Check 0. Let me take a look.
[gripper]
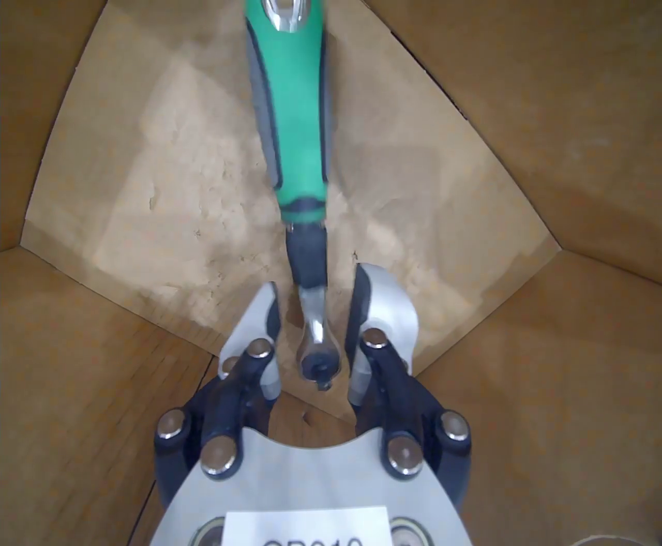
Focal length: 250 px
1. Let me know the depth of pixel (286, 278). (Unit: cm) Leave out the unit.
16.7
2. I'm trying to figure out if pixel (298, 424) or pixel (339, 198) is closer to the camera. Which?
pixel (339, 198)
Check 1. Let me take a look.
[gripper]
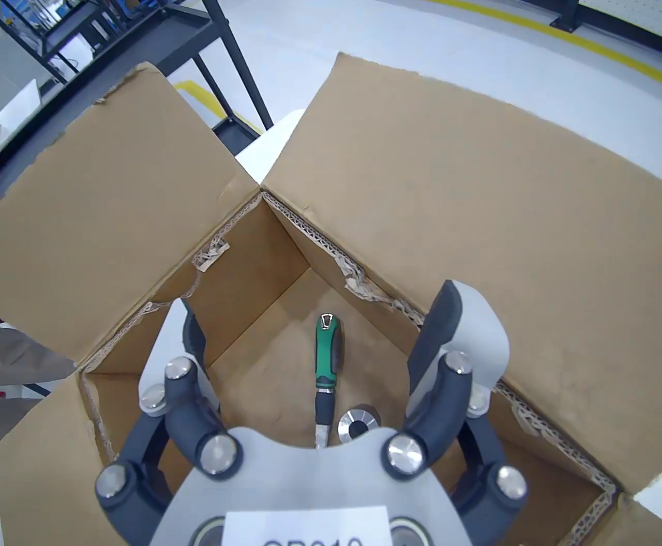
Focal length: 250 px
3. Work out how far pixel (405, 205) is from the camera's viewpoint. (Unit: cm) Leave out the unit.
14.6
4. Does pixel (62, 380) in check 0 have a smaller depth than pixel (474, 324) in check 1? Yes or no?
No.
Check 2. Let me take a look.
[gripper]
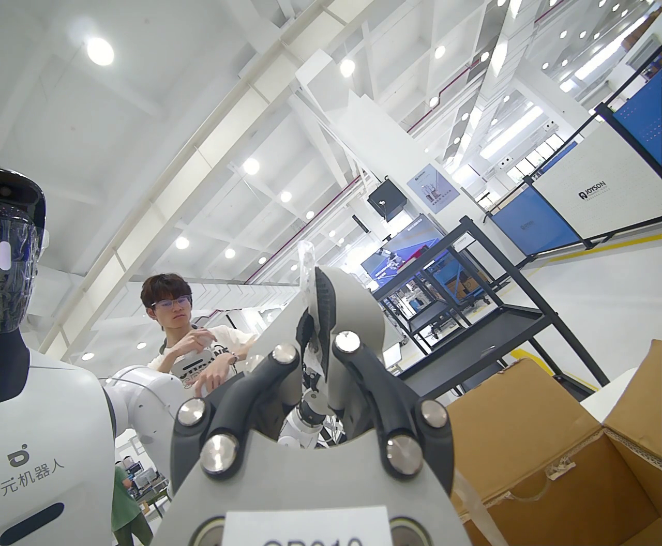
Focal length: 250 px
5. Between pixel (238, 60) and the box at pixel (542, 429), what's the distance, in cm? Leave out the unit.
478.2
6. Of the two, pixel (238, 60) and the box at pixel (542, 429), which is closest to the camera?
box at pixel (542, 429)
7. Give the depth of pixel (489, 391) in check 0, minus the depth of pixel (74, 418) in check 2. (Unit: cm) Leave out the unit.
-15.1
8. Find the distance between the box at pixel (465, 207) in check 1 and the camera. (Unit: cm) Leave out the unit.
13.0
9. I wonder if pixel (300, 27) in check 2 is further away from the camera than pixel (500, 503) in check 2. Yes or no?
Yes.
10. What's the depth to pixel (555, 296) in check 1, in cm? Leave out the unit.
10.8
